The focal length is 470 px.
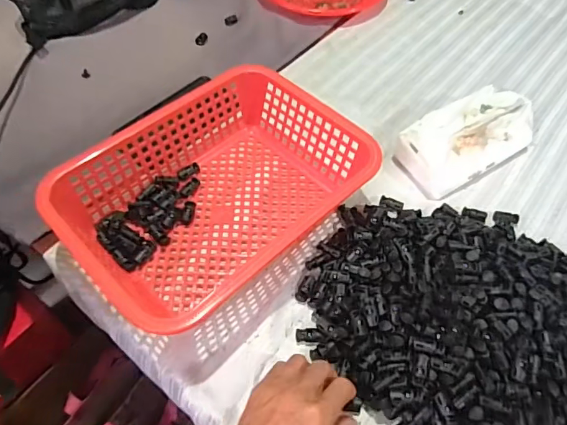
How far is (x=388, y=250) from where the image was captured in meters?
0.483

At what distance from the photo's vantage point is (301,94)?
0.535 m

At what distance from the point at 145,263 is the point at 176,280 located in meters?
0.039

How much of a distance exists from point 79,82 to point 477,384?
1.974ft

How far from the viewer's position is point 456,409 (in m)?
0.392

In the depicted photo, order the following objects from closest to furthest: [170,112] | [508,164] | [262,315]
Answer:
[262,315]
[170,112]
[508,164]

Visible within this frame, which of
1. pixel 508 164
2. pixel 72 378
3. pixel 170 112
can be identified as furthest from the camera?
pixel 72 378

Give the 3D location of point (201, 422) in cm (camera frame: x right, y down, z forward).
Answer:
(-7.3, 18.6, 41.8)

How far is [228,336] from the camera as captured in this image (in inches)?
17.87

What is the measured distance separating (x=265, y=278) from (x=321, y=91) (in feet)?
0.974

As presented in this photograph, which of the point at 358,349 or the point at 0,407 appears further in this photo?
the point at 0,407

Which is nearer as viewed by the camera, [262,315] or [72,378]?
[262,315]

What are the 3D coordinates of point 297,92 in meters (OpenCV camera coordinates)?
(0.016, -0.137, 0.539)

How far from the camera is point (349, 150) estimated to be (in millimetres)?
516

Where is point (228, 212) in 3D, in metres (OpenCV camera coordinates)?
(-0.062, 0.000, 0.530)

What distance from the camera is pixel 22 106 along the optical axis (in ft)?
1.976

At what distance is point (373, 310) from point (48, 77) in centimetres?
52.6

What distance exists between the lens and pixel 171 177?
0.546 meters

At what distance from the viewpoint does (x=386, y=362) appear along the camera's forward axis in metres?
0.419

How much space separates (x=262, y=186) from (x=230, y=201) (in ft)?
0.135

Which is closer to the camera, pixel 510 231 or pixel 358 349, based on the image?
pixel 358 349

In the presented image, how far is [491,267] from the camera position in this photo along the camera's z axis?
462mm

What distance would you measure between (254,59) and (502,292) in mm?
459
